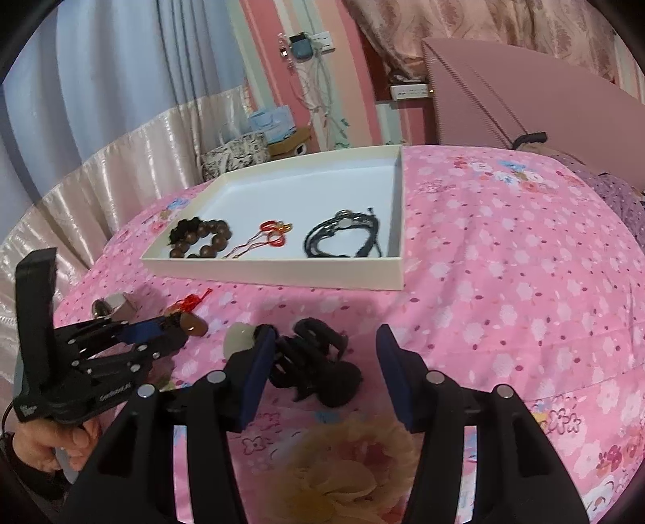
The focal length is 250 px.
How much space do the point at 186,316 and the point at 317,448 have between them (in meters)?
0.158

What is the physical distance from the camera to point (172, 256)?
0.283 meters

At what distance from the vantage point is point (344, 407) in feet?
0.412

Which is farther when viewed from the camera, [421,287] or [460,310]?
[421,287]

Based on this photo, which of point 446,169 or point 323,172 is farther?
point 323,172

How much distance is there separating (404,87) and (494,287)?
3.025 ft

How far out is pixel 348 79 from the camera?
2.600 feet

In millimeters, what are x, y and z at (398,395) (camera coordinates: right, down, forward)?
(27, 47, 77)

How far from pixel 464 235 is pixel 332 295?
4.99 inches

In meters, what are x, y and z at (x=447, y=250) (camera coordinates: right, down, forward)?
(0.103, -0.012, 0.186)

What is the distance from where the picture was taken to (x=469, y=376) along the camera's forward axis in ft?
0.377

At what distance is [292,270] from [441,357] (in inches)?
4.94

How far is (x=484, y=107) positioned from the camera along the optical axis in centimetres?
61.3

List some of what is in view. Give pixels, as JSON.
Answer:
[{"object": "black cord", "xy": [315, 363]}]

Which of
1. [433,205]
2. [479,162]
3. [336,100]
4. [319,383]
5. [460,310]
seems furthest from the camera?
[336,100]

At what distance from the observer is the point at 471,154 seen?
308 mm

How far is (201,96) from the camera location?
2.157 feet

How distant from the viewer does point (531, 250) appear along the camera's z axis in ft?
0.520
